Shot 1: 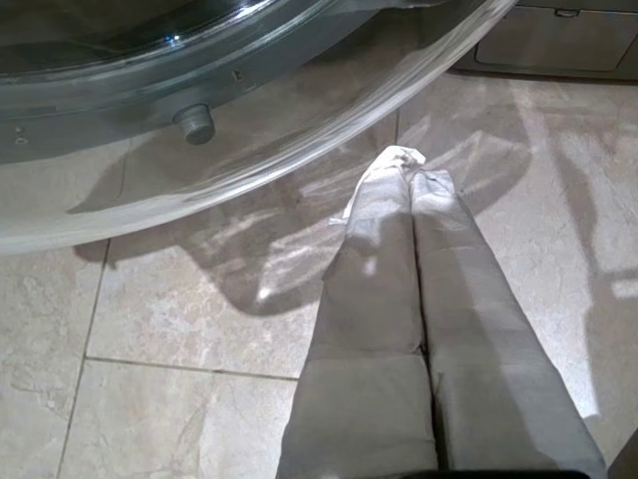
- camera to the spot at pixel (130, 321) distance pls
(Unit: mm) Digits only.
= 704
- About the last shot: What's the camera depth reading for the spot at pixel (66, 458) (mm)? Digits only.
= 672
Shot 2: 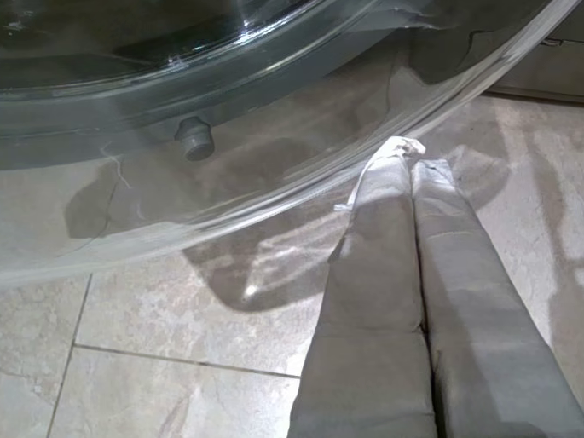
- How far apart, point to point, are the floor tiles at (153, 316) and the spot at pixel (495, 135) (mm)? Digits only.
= 485
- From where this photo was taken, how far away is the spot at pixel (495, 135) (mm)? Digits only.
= 698
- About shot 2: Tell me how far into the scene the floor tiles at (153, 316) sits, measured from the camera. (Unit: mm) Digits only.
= 693
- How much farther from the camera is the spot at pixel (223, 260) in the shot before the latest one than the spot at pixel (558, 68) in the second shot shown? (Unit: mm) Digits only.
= 94
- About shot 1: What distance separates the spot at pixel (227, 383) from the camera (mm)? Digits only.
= 670
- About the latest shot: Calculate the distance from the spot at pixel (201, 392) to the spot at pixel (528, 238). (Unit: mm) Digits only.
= 430
